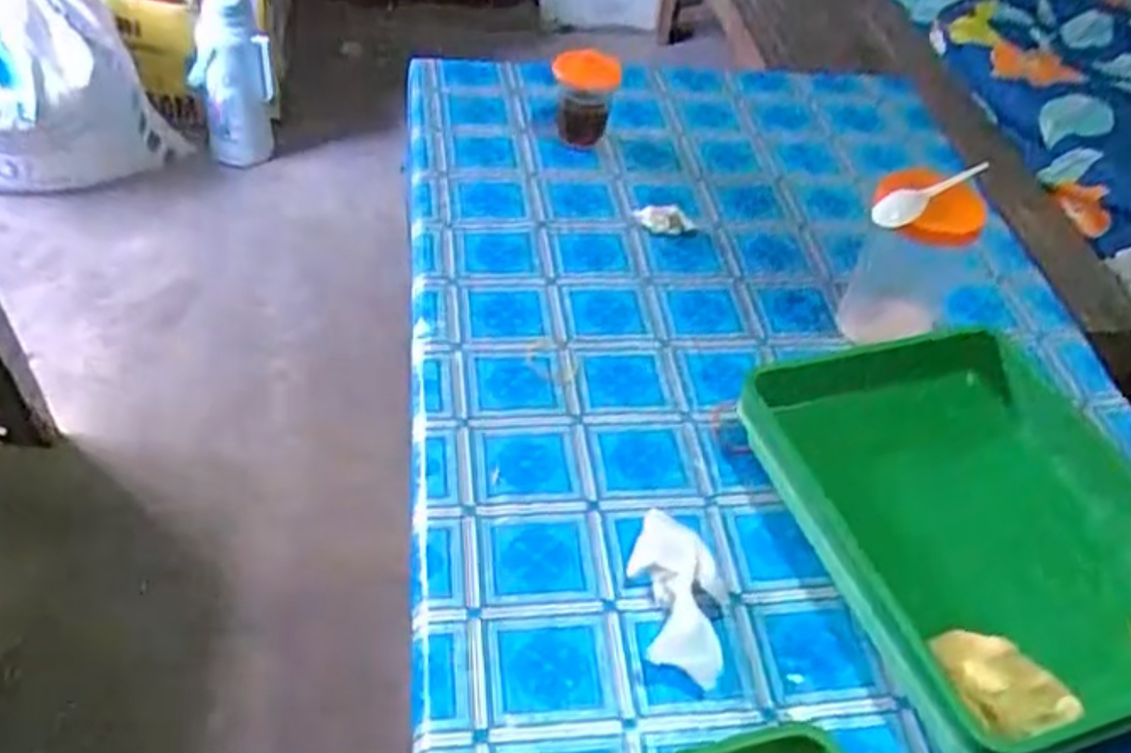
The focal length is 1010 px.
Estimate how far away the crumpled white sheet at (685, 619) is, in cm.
73.7
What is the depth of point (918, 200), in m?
0.913
